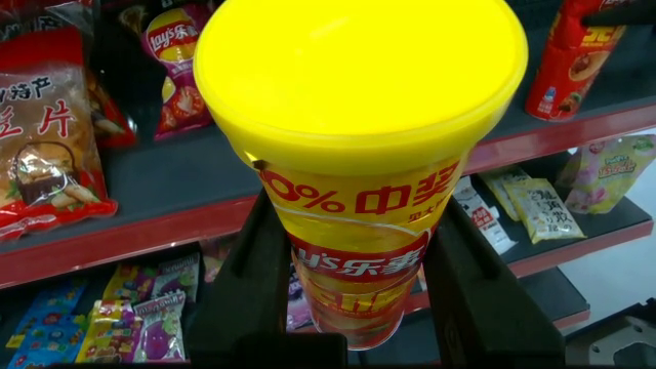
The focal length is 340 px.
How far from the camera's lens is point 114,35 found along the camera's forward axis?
499 mm

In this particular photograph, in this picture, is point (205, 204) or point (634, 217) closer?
point (205, 204)

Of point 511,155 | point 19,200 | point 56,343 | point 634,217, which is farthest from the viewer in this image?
point 634,217

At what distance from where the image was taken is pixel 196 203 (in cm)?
38.7

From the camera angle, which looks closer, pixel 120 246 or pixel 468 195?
pixel 120 246

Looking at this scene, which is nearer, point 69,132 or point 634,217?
point 69,132

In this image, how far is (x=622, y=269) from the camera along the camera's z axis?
1303mm

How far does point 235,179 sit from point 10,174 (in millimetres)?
246

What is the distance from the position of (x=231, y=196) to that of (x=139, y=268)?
57.4cm

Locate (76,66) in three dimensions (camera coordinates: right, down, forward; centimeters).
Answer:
(-33.4, -16.5, 43.1)

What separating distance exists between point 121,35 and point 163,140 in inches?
6.97

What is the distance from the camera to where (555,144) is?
0.460 meters

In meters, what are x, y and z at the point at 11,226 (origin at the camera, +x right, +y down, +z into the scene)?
(-0.353, 0.038, 0.365)

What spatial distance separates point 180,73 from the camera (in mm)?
456

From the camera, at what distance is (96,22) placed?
479mm

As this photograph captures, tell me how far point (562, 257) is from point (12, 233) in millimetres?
1045

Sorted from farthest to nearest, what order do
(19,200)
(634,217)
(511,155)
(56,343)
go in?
(634,217) → (56,343) → (511,155) → (19,200)

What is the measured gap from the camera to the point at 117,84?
545 millimetres

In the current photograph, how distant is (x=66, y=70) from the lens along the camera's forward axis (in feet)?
1.374

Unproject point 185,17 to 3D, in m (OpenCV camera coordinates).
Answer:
(-0.202, -0.242, 0.459)

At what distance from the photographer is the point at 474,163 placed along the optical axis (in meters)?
0.439

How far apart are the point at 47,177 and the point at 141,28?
23.9 cm

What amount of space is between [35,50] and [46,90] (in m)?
0.062
